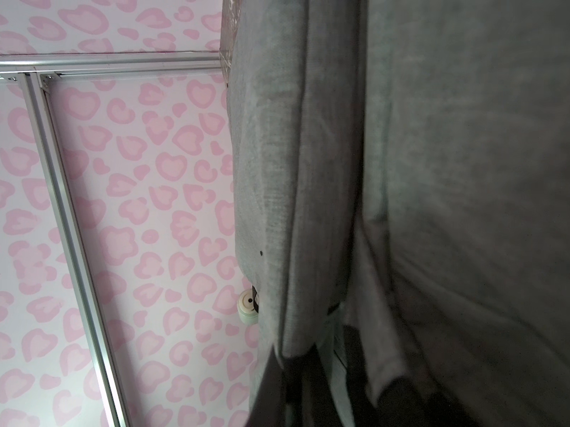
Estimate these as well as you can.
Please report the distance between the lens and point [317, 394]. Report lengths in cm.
About 6.5cm
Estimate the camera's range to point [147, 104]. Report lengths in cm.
About 59.3cm
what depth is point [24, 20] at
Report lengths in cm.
About 43.2cm
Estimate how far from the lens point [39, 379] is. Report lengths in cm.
About 52.9cm
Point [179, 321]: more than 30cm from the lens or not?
Yes
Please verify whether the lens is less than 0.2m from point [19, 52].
No
